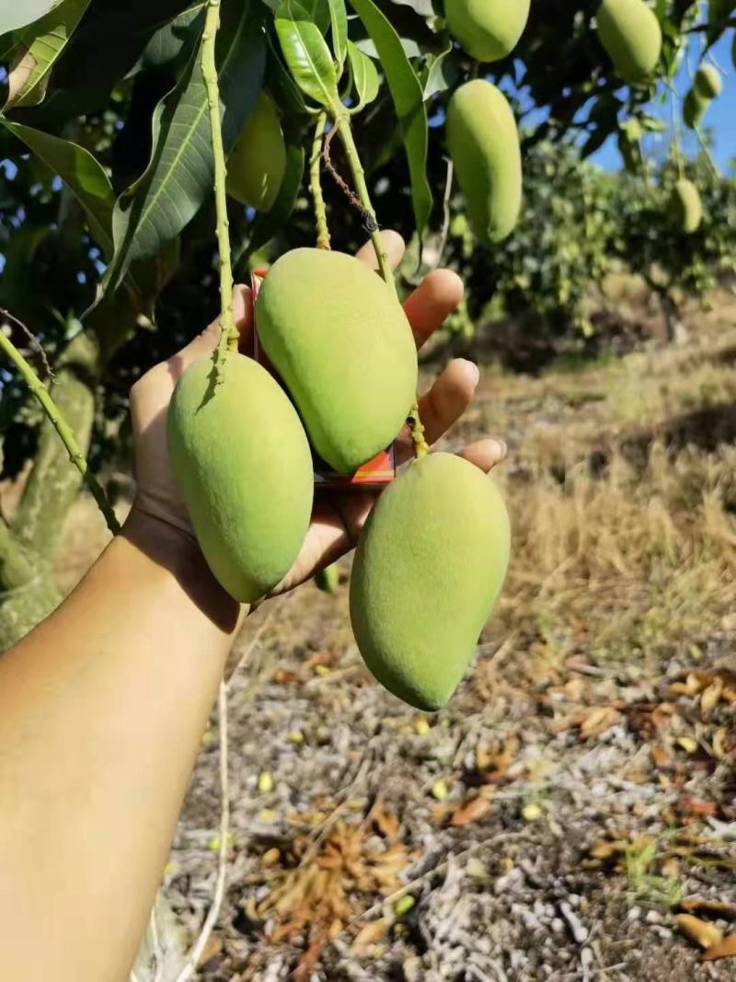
**Is the fruit stalk located at x=379, y=254 at less than 1000 mm from the camera?
[1] Yes
[2] No**
[1]

**Camera-to-red packaging wrapper range?
[1] 5402 mm
[2] 640 mm
[3] 2653 mm
[4] 1303 mm**
[2]

**So how far away from us is the mango hanging from branch located at x=486, y=159 in this picture?
[1] 367 mm
[2] 1711 mm
[3] 793 mm
[4] 170 mm**
[3]

